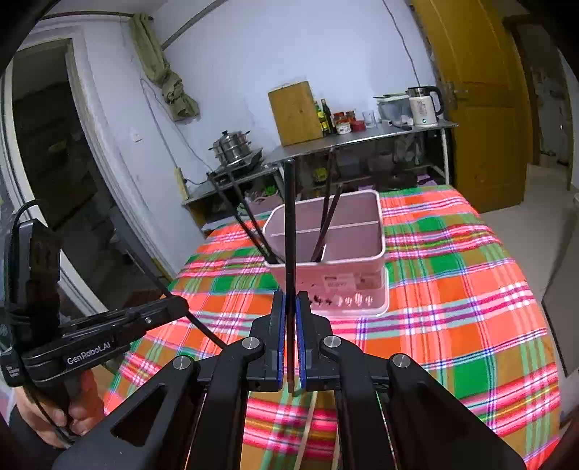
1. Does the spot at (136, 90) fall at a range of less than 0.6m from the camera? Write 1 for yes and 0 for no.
0
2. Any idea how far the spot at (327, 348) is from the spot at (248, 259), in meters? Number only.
0.424
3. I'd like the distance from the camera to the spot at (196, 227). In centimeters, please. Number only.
154.2
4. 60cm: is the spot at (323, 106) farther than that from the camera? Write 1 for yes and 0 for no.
1
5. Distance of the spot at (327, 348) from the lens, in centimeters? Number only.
7.4
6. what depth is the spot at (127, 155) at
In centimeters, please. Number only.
100.0
